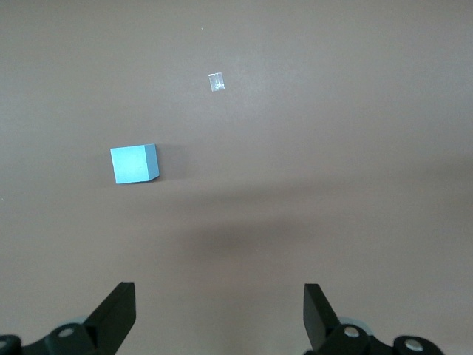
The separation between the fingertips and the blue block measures 365 mm.
